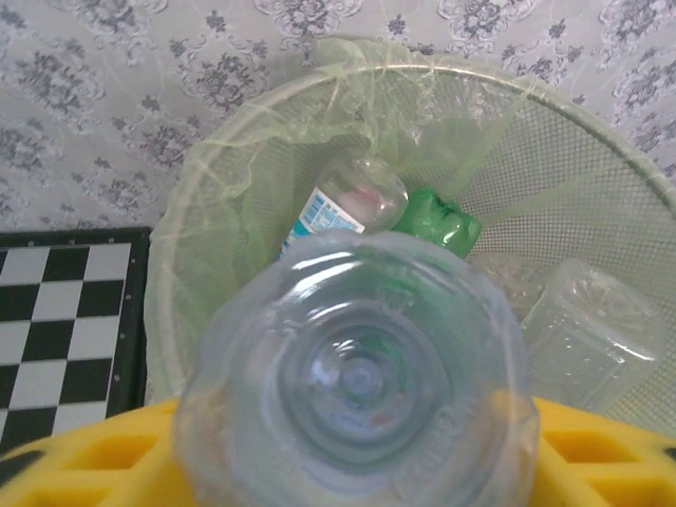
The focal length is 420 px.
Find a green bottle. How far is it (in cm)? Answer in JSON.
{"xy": [435, 221], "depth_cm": 28.3}
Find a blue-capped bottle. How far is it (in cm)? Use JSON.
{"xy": [357, 195], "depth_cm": 27.0}
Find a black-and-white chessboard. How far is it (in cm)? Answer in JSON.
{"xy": [71, 285], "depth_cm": 40.9}
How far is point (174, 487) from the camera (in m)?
0.064
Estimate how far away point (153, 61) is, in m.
0.275
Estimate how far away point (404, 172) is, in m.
0.299
